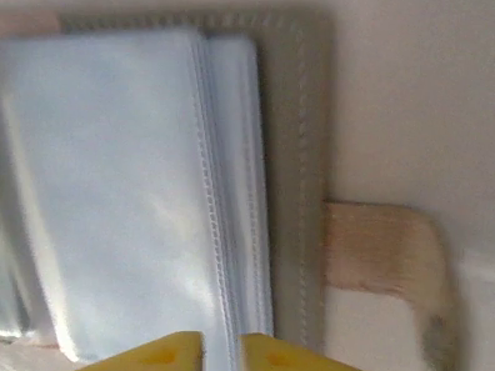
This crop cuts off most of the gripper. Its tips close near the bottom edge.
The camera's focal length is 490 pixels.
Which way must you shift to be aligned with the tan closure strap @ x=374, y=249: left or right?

right

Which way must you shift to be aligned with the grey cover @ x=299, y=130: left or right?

right

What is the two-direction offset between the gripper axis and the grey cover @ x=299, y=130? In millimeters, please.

right 16 millimeters, up 36 millimeters

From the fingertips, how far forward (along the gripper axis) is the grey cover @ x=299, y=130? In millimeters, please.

26 millimeters

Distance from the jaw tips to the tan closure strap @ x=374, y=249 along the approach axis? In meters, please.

0.018 meters

